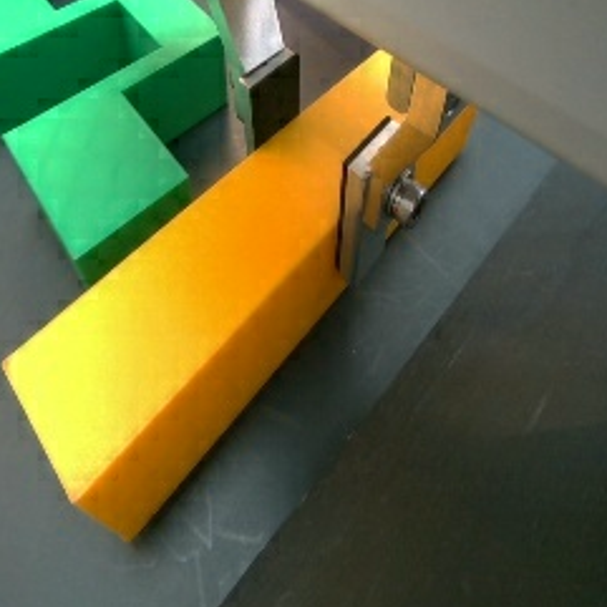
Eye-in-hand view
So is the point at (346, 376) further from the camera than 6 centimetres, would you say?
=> yes
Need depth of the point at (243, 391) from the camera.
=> 12.3 centimetres
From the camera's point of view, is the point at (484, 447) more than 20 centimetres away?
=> no
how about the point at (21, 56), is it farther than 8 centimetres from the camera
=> yes
